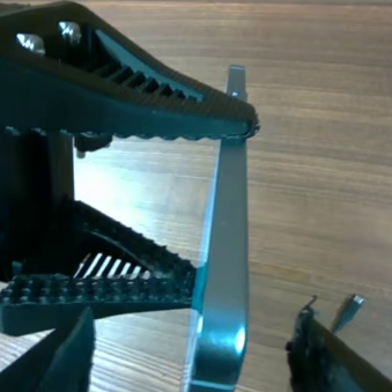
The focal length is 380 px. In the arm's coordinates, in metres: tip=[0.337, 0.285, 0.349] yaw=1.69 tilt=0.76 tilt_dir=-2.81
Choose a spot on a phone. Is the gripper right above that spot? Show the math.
Phone: at (222, 274)
Spot straight below the gripper: (253, 317)
Offset right in the picture ≈ 0.010 m (measured parallel to the ground, though from here the point appears left of the landing spot)
Offset up in the picture ≈ 0.012 m
Picture right, in the arm's axes = (cos(yaw), sin(yaw)) = (cos(1.69), sin(1.69)) = (-0.119, 0.993)
Picture up, in the arm's axes = (-sin(yaw), cos(yaw)) = (-0.993, -0.119)
Move = offset right × picture right + offset up × picture up = 0.010 × (-0.119, 0.993) + 0.012 × (-0.993, -0.119) = (-0.013, 0.009) m
New position = tip + move = (0.337, 0.285) + (-0.013, 0.009) = (0.324, 0.294) m
Distance to move = √((-0.013)² + 0.009²) = 0.016 m
Lined up (within 0.02 m)? 0.016 < 0.02, so yes
